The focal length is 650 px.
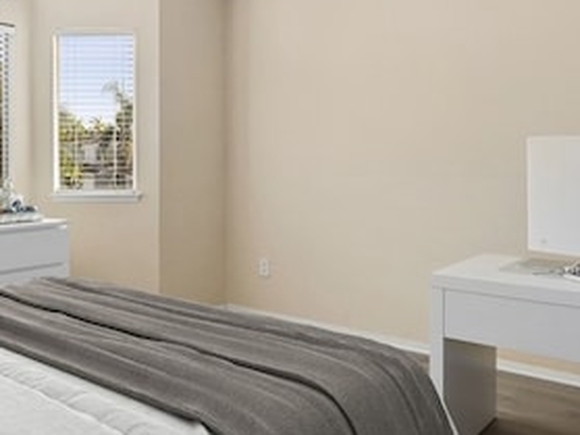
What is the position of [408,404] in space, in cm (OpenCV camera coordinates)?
(26, 43, 164)

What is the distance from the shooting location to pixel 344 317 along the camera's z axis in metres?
4.28

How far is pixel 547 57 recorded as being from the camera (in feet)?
11.5

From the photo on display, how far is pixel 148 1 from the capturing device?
4.05 m

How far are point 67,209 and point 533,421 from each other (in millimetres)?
2845

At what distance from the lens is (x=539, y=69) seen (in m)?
3.53

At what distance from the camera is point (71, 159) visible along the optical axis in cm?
418

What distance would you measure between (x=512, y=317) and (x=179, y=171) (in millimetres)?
2451

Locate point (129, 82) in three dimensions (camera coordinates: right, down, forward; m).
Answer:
(-1.06, -0.89, 4.15)

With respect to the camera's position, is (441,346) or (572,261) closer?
(441,346)

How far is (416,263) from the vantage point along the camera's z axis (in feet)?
13.1

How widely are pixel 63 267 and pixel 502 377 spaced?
8.09 ft

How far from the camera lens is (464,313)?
261 cm

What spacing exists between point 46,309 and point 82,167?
2.40m

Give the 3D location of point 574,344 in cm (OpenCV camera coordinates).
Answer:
(94, 41, 245)

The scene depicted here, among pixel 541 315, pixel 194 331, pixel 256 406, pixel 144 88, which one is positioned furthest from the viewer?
pixel 144 88

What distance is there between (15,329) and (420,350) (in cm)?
271

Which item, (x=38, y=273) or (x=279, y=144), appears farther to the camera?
(x=279, y=144)

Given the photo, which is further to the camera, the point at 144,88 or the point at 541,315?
the point at 144,88

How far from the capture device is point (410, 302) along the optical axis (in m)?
4.02

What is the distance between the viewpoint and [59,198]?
4.14 m

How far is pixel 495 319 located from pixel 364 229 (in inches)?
64.9

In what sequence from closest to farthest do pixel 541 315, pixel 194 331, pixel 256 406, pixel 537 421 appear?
pixel 256 406
pixel 194 331
pixel 541 315
pixel 537 421
